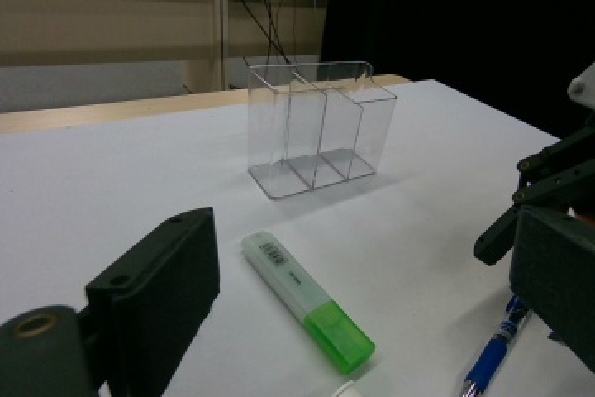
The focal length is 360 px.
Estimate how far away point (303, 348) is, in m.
0.215
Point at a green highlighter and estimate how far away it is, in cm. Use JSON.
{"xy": [347, 346], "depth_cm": 20.4}
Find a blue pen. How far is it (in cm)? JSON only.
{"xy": [481, 373], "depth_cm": 20.8}
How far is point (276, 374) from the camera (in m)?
0.200
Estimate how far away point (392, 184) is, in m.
0.379
